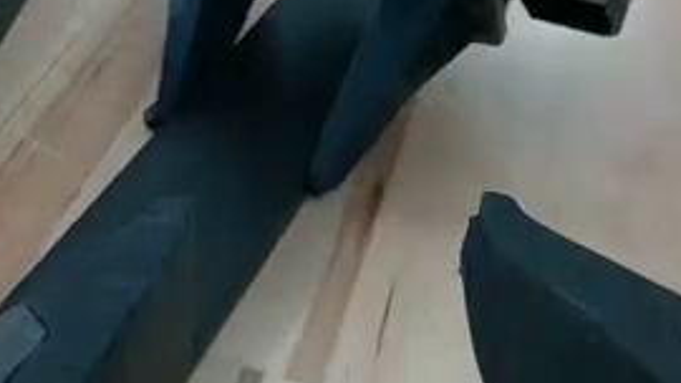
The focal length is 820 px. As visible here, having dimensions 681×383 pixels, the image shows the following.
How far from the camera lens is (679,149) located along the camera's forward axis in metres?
0.268

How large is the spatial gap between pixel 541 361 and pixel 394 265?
0.147 meters

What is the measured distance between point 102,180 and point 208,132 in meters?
0.037

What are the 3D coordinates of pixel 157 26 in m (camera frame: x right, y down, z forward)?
(-0.069, -0.062, 0.299)

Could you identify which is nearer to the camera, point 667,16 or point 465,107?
point 465,107

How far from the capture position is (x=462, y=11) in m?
0.234

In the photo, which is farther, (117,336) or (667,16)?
(667,16)

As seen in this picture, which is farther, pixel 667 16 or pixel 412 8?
pixel 667 16

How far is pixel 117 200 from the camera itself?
0.240 m

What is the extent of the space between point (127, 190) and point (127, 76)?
56 millimetres

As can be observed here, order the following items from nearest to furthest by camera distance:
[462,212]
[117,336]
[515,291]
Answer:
[117,336] → [515,291] → [462,212]

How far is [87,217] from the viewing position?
236 millimetres

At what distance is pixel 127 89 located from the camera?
276 millimetres

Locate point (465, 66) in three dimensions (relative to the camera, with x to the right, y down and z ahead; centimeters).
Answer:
(4.3, -4.4, 29.0)

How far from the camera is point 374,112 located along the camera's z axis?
23.9cm

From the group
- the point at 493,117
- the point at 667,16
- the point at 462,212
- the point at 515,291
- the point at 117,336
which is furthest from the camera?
the point at 667,16

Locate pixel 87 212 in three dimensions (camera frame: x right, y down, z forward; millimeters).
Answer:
(-76, 6, 238)

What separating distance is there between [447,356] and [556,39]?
140 millimetres

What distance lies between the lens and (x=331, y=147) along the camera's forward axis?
0.797 ft

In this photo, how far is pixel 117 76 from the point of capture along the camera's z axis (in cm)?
28.0

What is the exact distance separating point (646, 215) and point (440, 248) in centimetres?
6.2

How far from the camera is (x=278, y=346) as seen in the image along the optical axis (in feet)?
0.706

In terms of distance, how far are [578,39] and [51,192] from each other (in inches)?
7.59
